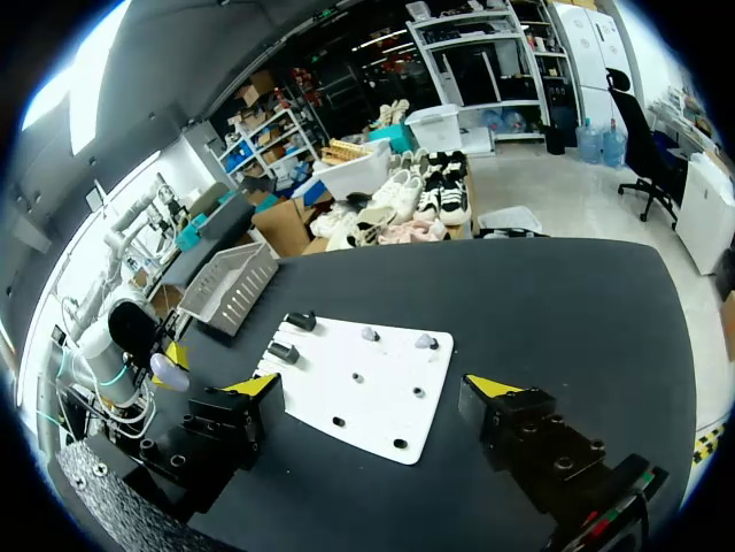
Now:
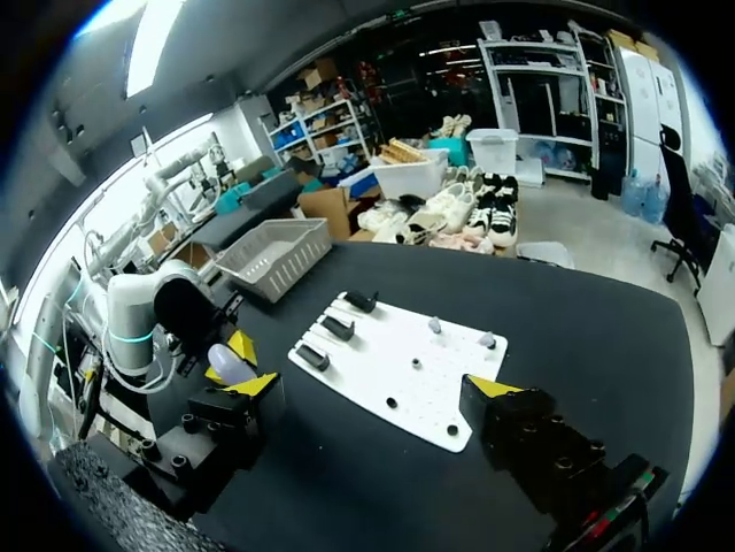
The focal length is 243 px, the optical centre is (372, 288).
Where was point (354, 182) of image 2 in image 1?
[306, 190]
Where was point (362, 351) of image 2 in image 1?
[308, 371]
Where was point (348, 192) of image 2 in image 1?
[302, 201]
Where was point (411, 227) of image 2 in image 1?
[359, 225]
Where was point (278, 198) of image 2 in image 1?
[232, 224]
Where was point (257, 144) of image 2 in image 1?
[209, 171]
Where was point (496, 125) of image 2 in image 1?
[439, 103]
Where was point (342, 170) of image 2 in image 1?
[295, 180]
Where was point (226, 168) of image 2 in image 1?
[178, 205]
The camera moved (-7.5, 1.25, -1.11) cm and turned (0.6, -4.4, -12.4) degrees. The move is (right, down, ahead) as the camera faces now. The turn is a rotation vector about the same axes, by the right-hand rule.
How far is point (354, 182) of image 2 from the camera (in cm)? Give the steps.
Match in image 1: (306, 190)
Lens distortion: too large to triangulate
Depth by eye ≈ 212.4 cm
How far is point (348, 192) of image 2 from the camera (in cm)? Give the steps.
Match in image 1: (302, 201)
Lens distortion: small
With the camera's turn undone = (302, 201) rotated by (-0.6, 4.4, 12.4) degrees = (341, 194)
Disparity in x = 341 − 348 = -7 px, too small to triangulate
Depth by eye ≈ 204.1 cm
